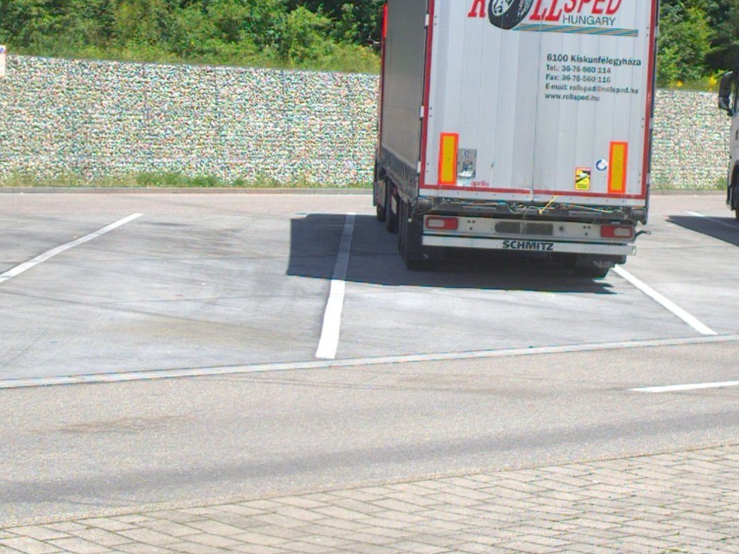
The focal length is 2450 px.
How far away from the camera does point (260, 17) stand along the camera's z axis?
56314mm

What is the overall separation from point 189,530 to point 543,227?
59.4 feet

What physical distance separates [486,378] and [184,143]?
35233 millimetres

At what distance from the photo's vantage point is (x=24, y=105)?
49.1 metres

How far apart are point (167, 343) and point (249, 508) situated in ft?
33.2

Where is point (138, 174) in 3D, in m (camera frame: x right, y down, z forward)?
(-4.76, -2.11, 50.48)

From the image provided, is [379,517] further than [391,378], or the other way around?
[391,378]

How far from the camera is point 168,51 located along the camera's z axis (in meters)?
53.4

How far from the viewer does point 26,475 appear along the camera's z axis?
11.4 meters

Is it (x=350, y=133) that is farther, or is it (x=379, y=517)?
(x=350, y=133)

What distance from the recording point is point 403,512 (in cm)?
964

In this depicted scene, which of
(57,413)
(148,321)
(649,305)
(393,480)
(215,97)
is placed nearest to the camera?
(393,480)

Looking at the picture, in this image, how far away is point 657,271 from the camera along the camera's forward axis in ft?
101

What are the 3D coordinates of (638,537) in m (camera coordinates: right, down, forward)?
(1.01, 0.98, 9.25)

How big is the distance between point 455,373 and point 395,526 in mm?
8510

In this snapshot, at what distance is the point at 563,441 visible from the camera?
43.1 feet

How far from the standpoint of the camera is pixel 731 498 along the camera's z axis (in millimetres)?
10290

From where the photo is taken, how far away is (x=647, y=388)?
54.7 ft

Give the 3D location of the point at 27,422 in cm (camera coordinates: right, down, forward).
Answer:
(-196, 83, 1407)

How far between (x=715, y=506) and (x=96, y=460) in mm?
3464

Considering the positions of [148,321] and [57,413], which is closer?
[57,413]

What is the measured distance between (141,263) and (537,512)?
18767mm

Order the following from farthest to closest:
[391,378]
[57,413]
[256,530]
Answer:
[391,378], [57,413], [256,530]
